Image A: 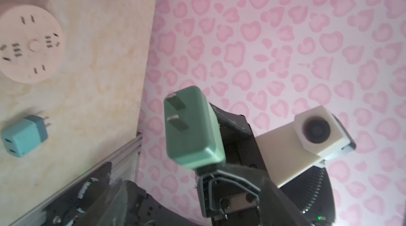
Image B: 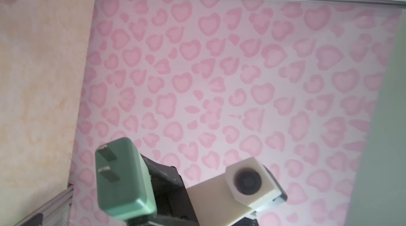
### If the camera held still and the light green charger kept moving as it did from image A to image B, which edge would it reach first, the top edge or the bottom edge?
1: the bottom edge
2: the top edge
1

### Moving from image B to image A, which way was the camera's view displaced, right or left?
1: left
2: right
1

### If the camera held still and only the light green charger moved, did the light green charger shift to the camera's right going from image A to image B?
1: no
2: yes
1

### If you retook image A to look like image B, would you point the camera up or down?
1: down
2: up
2

